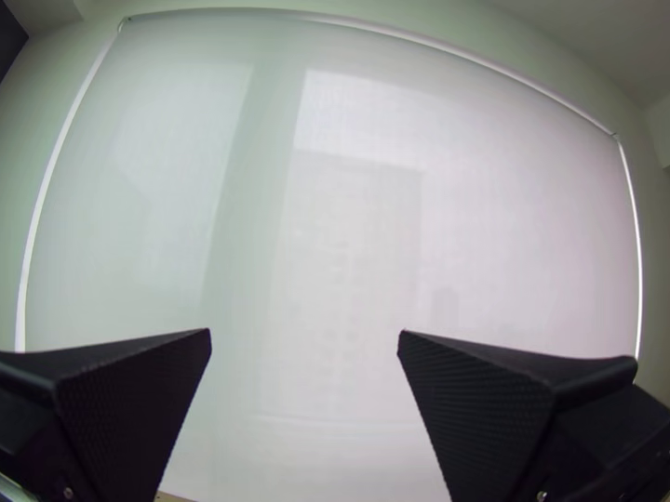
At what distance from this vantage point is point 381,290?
2.018ft

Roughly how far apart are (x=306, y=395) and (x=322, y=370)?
58mm

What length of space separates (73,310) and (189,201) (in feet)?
1.18

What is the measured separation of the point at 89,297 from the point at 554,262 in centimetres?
109.1

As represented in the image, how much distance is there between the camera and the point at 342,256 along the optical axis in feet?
2.02

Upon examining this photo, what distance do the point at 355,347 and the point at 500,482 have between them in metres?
0.56

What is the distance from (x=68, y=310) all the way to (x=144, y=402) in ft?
2.29

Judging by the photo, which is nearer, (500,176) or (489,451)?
(489,451)

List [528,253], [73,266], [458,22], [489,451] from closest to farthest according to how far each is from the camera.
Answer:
[489,451]
[73,266]
[528,253]
[458,22]

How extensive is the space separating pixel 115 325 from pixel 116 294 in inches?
2.58

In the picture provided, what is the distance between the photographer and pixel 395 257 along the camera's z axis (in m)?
0.63

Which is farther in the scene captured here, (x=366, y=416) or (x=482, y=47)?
(x=482, y=47)

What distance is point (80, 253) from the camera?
536mm

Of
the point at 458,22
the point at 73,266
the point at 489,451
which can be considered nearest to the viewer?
the point at 489,451

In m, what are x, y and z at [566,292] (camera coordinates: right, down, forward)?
(0.615, 0.105, 0.683)

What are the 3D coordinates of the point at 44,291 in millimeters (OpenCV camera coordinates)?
(-658, 92, 504)

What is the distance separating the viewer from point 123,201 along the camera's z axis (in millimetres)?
570

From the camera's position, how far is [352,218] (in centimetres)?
62.9

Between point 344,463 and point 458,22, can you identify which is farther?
point 458,22

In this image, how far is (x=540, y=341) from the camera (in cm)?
65.1

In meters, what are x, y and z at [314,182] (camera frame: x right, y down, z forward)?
(-0.039, -0.136, 0.630)

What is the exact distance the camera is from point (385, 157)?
0.66m

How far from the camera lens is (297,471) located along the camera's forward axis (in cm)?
52.5
